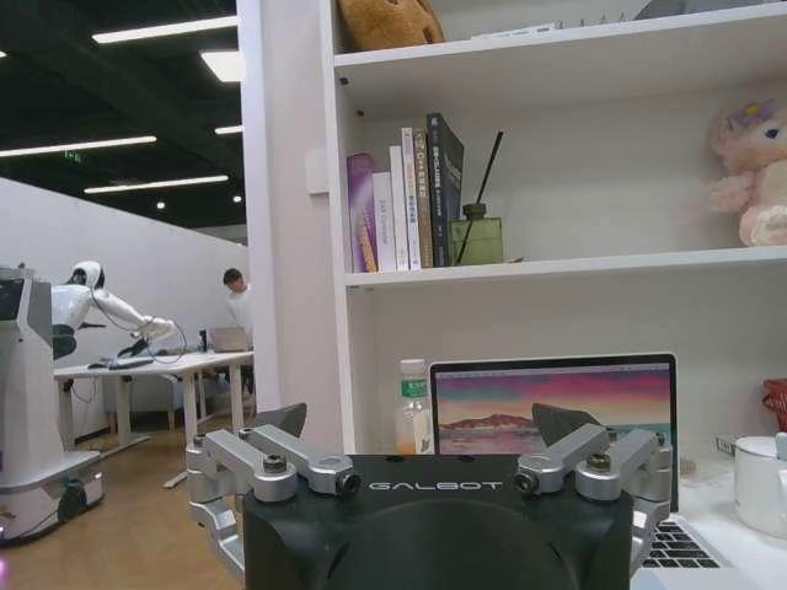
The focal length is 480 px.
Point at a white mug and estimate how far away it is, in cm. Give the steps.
Position in the image: (760, 455)
Opposite edges: (761, 436), (761, 530)
Span in the image = 530 - 436 = 94 px
Real span ~ 10.7 cm
Depth = focal length * real span / span in the image = 480 * 10.7 / 94 = 54.6 cm
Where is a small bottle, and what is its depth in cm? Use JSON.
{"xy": [413, 417], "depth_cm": 72.4}
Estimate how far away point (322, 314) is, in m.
0.991
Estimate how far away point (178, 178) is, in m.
6.492
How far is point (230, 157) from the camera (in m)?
6.415
